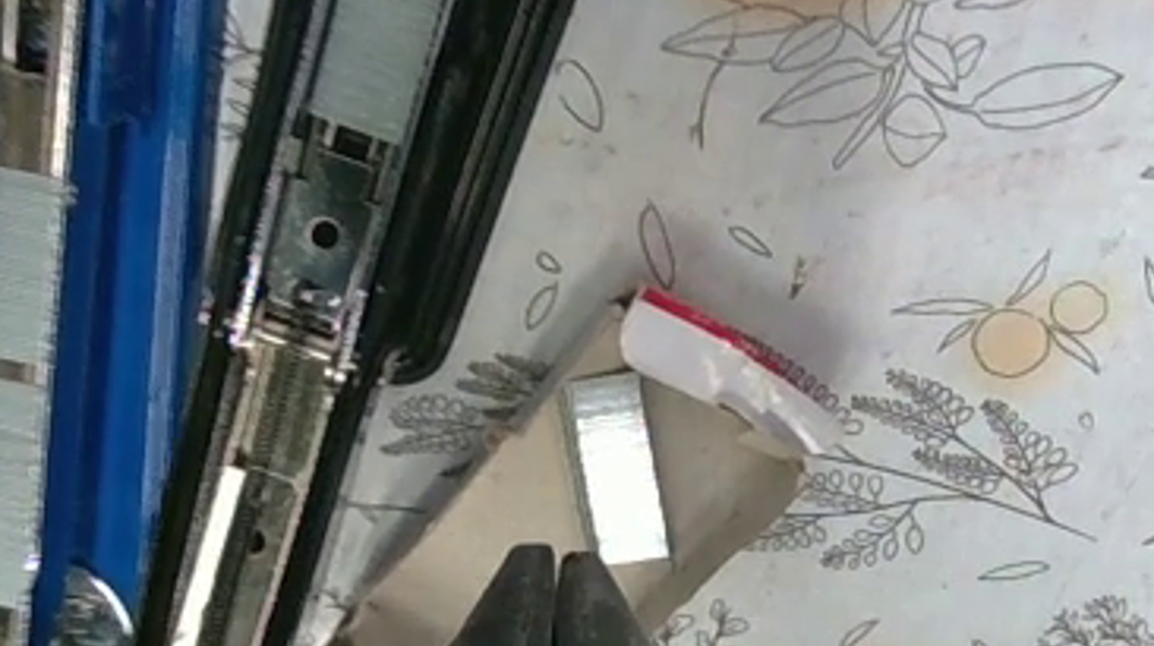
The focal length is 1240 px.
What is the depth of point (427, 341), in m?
0.179
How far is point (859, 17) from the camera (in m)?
0.171
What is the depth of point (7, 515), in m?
0.169
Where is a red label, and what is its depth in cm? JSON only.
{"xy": [717, 360], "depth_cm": 18.4}
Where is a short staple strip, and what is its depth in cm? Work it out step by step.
Pixel: (616, 464)
Endpoints: (601, 375), (631, 565)
Apparent span = √((631 − 601)² + (565 − 375)²) = 192 px
Real span ≈ 3.1 cm
Distance = focal length × real span / apparent span = 1240 × 3.1 / 192 = 20.0 cm
